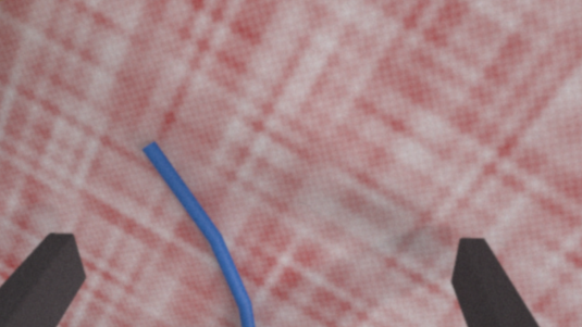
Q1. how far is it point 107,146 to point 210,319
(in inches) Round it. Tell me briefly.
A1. The estimated distance from point 210,319 to point 107,146 is 2 in.

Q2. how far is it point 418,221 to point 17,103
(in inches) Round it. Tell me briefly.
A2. The estimated distance from point 17,103 to point 418,221 is 4 in.

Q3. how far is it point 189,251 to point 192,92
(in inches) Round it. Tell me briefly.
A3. The estimated distance from point 192,92 to point 189,251 is 2 in.

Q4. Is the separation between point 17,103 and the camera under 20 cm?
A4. yes

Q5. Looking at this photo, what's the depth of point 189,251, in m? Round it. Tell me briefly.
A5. Point 189,251 sits 0.14 m from the camera.

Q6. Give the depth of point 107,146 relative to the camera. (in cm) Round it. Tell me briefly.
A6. The range from the camera to point 107,146 is 13 cm.

